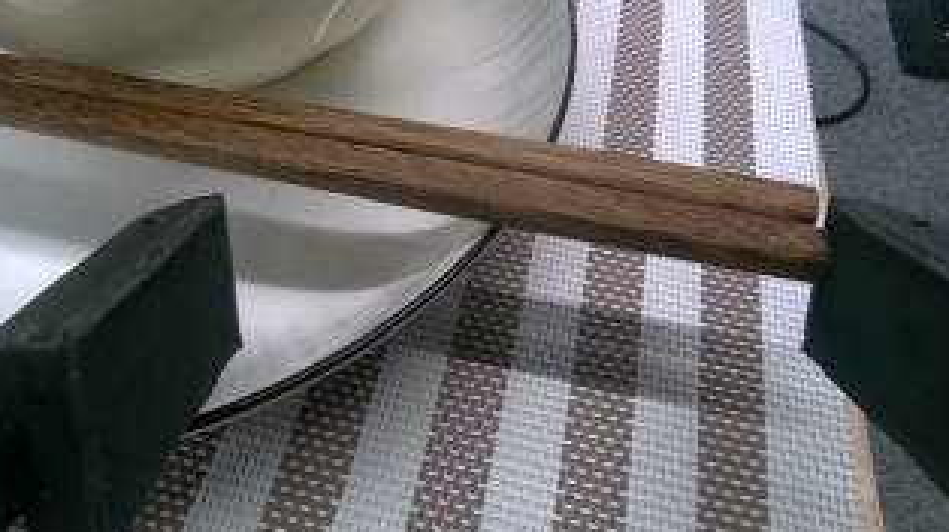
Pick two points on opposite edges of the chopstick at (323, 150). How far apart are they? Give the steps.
Actual size ≈ 1.1 cm
Edge pixels: (317, 188), (331, 111)
Size in pixels = √((331 - 317)² + (188 - 111)²) = 78 px
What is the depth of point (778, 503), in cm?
10.6
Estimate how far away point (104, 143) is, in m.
0.094
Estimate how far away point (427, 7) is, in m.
0.161
